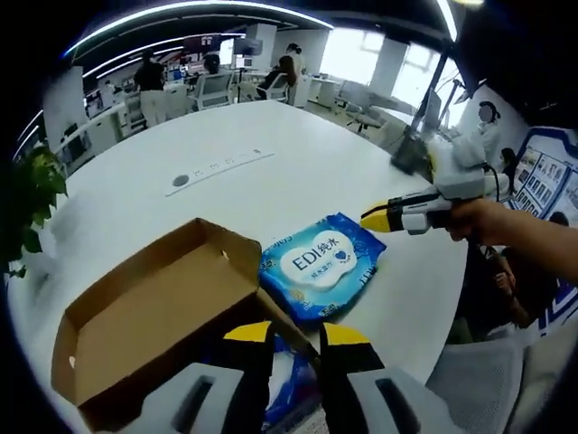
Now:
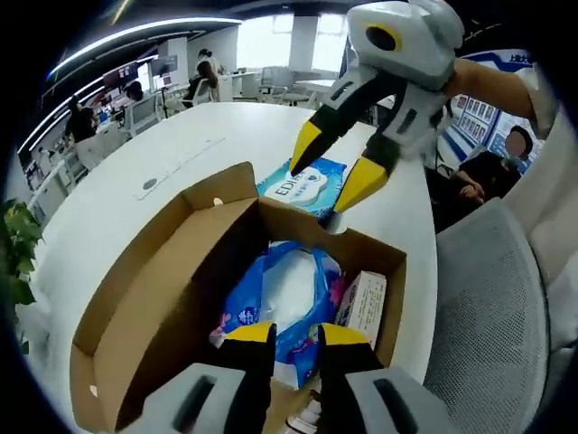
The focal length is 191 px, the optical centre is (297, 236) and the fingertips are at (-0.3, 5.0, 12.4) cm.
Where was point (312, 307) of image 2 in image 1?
[274, 406]
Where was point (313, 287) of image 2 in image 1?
[279, 390]
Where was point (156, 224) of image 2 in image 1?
[169, 241]
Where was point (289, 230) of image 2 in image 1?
[280, 329]
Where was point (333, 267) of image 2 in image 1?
[309, 378]
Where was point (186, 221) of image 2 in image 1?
[198, 249]
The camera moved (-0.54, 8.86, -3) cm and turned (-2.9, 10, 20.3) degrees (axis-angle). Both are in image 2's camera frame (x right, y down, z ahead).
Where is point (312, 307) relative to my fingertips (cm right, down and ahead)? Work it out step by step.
Match in image 1: (274, 406)
Lens distortion: too large to triangulate
Estimated depth ~ 15.0 cm
Right of the camera ~ 1.2 cm
Down from the camera ~ 5.9 cm
Offset = (right, down, depth) - fingertips = (1.2, 5.9, 15.0) - (-0.3, 5.0, 12.4) = (1.5, 0.9, 2.6) cm
Between the fingers? no
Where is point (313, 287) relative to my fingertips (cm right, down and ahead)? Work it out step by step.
Match in image 1: (279, 390)
Lens distortion: too large to triangulate
Estimated depth ~ 16.5 cm
Right of the camera ~ 1.4 cm
Down from the camera ~ 4.6 cm
Offset = (right, down, depth) - fingertips = (1.4, 4.6, 16.5) - (-0.3, 5.0, 12.4) = (1.7, -0.4, 4.1) cm
Between the fingers? no
